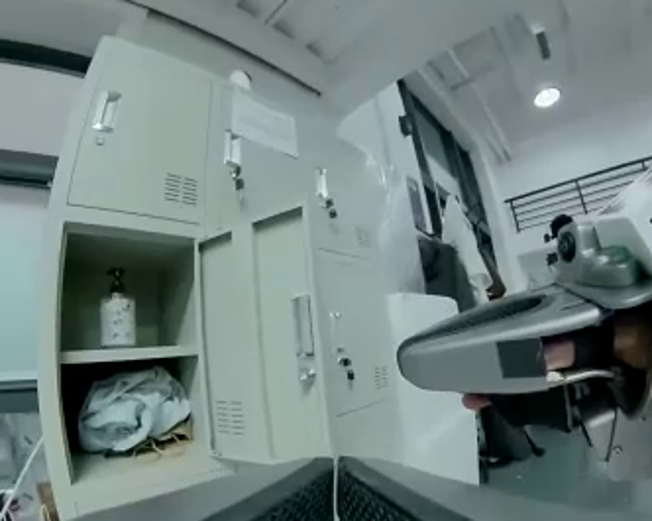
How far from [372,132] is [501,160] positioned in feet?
18.126

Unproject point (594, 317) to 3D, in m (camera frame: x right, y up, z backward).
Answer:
(0.108, -0.019, -0.093)

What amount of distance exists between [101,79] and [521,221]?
691.0 centimetres

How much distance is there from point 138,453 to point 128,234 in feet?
1.417

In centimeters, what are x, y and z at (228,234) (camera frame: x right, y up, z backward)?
(-18.2, 5.1, -55.3)

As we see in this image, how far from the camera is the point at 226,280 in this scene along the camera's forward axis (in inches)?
21.13

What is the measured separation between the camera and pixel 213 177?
0.658 metres

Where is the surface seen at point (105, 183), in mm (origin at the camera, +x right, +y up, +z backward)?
(-405, 154, -485)

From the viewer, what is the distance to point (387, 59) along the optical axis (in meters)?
1.691

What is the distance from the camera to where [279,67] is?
5.383ft

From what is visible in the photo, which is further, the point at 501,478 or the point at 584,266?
the point at 501,478

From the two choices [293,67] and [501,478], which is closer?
[501,478]

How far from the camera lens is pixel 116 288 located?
561 millimetres

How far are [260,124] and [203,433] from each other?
0.792 m

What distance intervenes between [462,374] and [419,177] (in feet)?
9.168

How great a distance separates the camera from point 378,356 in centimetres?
87.8

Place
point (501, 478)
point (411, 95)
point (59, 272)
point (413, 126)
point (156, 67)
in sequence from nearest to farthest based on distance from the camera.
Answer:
point (59, 272) < point (156, 67) < point (501, 478) < point (413, 126) < point (411, 95)

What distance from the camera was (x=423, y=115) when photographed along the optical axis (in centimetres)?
455.0

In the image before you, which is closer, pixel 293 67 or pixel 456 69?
pixel 293 67

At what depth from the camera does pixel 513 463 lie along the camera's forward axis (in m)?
1.349

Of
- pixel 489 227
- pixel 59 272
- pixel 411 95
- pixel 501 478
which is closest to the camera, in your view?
pixel 59 272

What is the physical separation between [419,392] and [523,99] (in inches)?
256.39

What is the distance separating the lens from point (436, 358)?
0.131 metres
